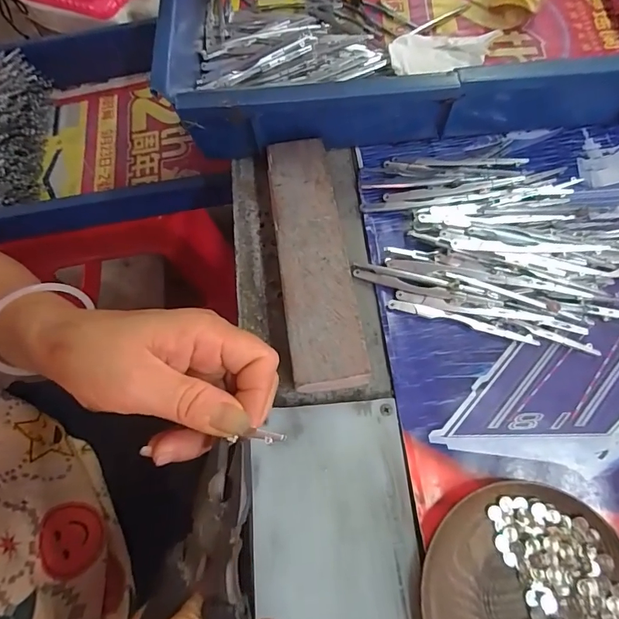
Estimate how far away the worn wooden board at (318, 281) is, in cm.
30.6
